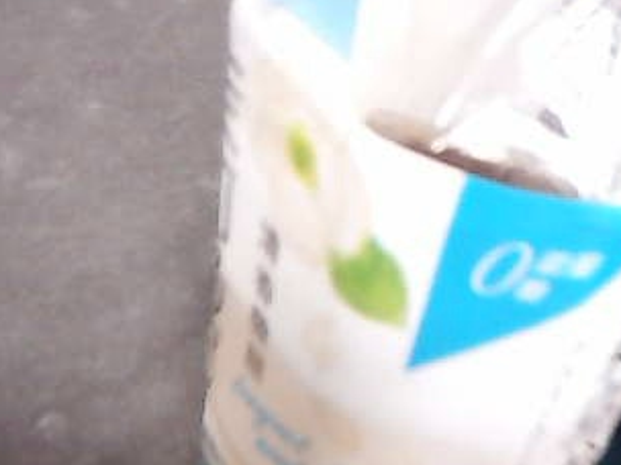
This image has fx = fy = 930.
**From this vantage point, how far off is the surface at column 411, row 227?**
Somewhere near 3.6 inches.

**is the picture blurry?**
yes, it's pretty blurry

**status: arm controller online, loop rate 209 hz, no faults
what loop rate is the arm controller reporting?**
it's reporting a loop rate of 209 hz.

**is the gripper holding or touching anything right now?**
no gripper fingers are clearly visible, so i can't tell if it's holding or touching anything.

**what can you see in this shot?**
there's a mostly white printed package with some clear, shiny plastic at its top, on a plain grey surface.

